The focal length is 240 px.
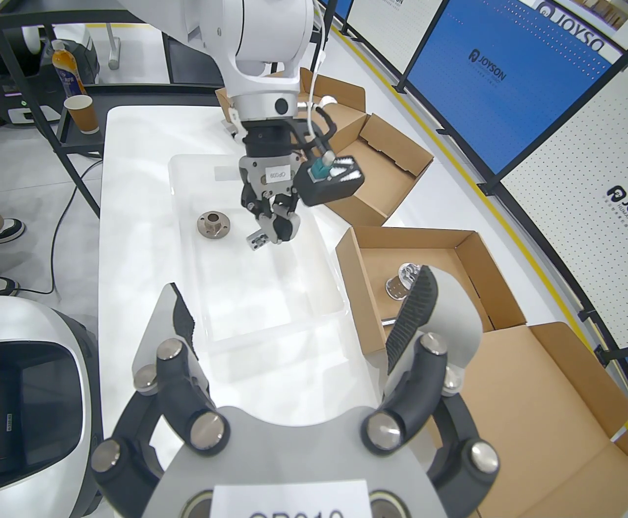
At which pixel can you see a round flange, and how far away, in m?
[214,226], 0.390 m

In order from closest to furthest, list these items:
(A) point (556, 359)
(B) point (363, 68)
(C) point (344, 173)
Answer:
1. (C) point (344, 173)
2. (A) point (556, 359)
3. (B) point (363, 68)

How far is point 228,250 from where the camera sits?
15.29 inches

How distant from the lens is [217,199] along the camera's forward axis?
1.404ft

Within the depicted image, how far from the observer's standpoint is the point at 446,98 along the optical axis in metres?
1.644

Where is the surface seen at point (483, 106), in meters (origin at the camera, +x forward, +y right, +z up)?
(1.488, 1.178, 1.013)

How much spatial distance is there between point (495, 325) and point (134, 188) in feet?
2.368

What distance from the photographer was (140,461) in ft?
0.197

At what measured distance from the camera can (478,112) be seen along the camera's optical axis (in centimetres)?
152.6

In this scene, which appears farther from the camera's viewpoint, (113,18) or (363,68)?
(363,68)

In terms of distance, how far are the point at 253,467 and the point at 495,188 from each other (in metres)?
2.194

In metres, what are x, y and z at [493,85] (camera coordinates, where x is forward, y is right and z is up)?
(1.383, 1.178, 1.095)

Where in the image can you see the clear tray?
(245, 294)

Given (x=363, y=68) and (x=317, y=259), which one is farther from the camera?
(x=363, y=68)

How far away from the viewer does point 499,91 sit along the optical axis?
4.520ft

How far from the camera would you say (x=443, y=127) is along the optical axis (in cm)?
176.3

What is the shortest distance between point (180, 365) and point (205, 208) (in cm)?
38.7

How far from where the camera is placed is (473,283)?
1.650ft

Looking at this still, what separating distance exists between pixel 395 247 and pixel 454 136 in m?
1.768
